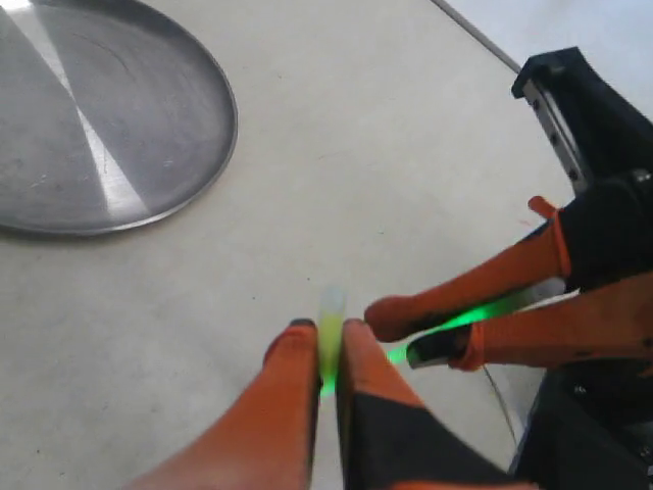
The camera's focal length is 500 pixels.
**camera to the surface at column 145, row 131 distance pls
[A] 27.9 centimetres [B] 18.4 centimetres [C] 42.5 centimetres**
[C]

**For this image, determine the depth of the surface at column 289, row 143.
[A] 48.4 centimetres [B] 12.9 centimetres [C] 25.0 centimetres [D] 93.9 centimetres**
[A]

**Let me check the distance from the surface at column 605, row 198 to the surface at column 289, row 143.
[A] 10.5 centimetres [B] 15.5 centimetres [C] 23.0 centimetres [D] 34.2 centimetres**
[D]

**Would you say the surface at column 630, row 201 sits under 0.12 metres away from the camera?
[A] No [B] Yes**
[A]

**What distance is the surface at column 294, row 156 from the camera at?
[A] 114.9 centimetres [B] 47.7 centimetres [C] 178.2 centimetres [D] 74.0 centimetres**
[B]

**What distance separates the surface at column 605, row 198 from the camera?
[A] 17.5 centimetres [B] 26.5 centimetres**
[A]

